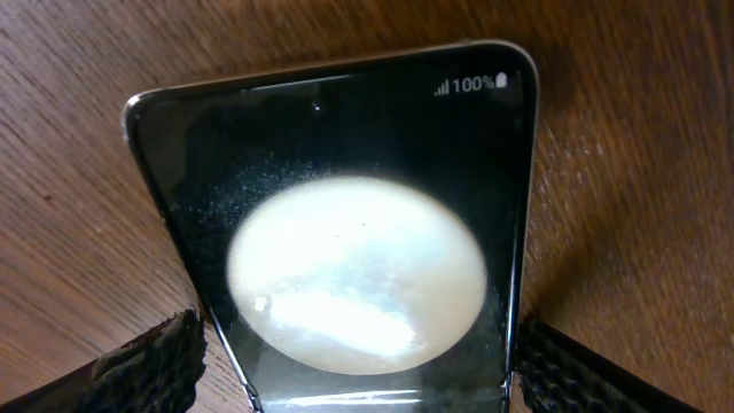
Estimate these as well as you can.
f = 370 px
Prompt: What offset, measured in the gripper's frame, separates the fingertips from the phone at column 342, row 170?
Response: 4 millimeters to the left; 49 millimeters up; 7 millimeters back

